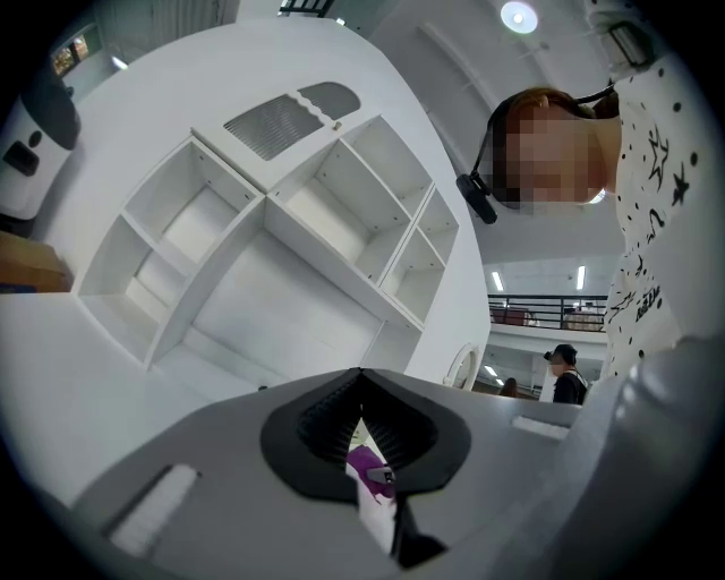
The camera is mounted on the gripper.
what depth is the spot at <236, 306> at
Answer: ~50.8 cm
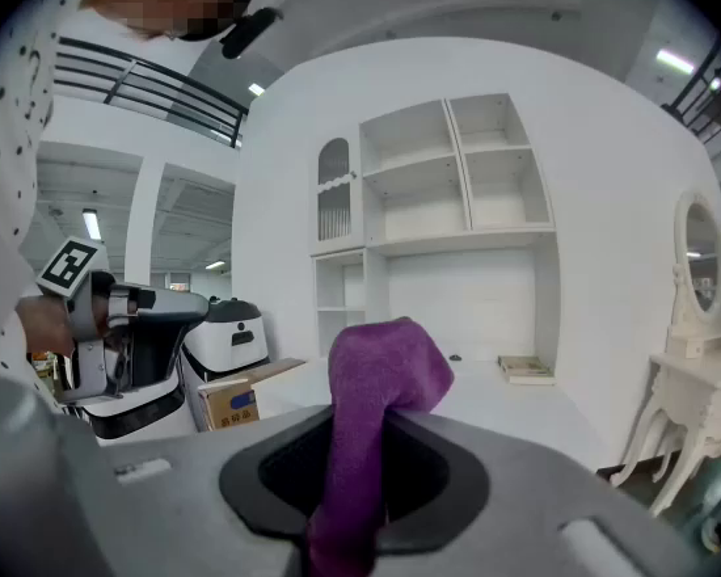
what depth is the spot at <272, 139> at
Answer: ~156.0 cm
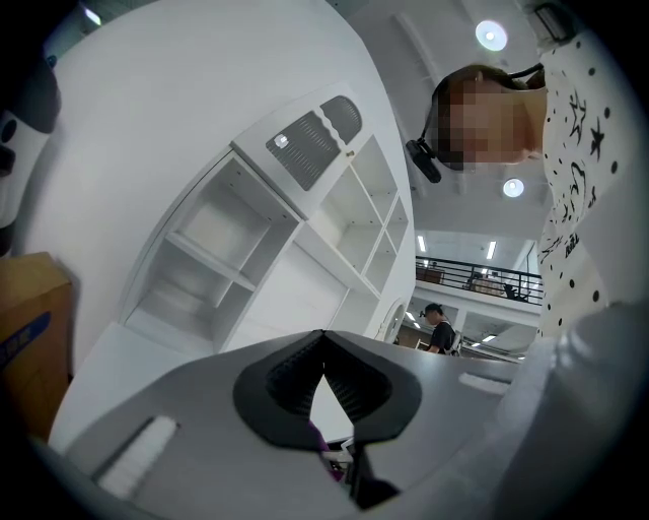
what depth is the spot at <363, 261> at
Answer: ~73.5 cm
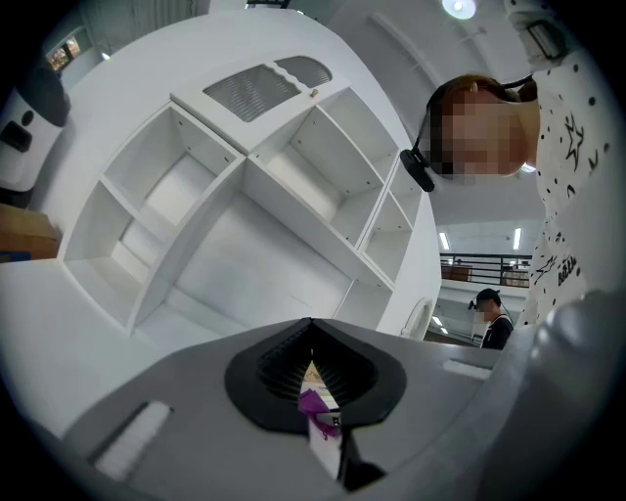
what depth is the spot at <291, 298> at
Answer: ~61.4 cm
